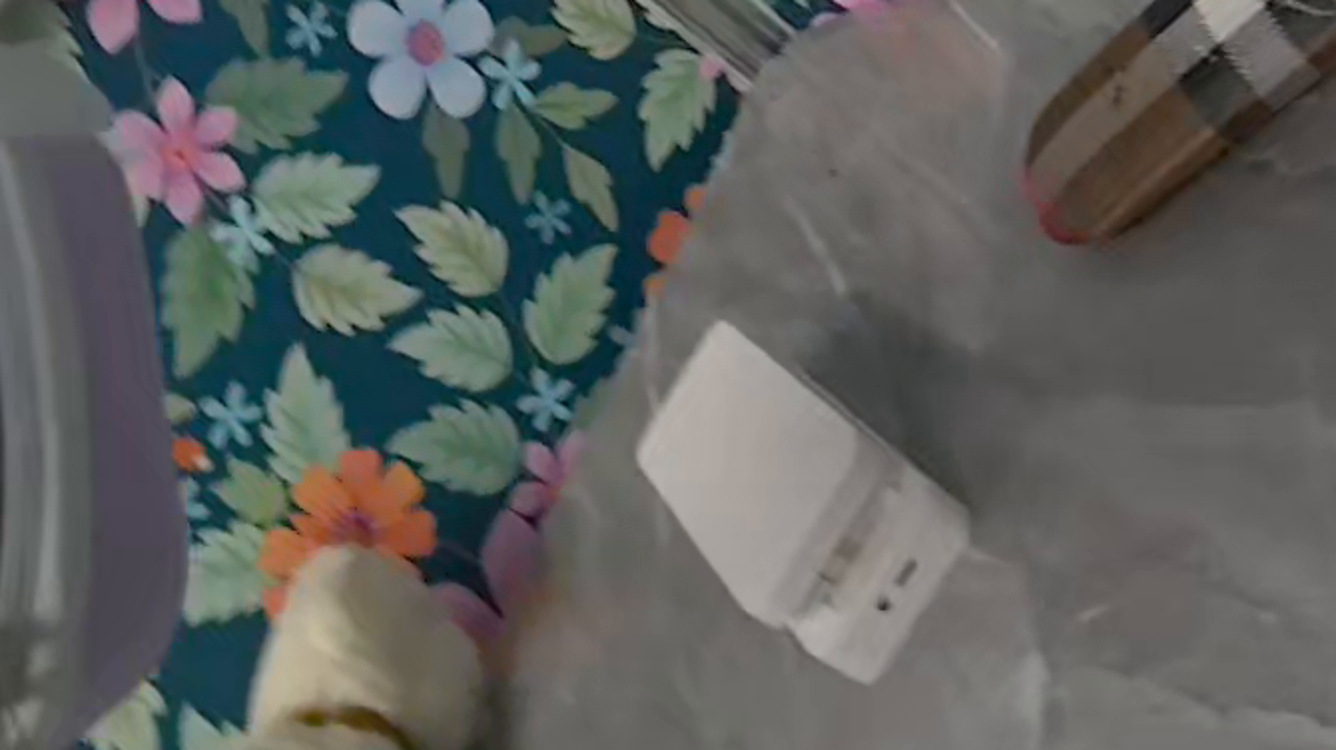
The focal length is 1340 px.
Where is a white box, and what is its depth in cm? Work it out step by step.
Pixel: (792, 495)
Endpoints: (730, 593), (856, 419)
Apparent span = √((856 − 730)² + (593 − 419)²) = 215 px
True span ≈ 6.9 cm
Depth = focal length × true span ÷ apparent span = 1340 × 6.9 ÷ 215 = 43.0 cm
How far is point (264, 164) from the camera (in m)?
0.75
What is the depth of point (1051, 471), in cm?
42.9
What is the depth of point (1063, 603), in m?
0.40
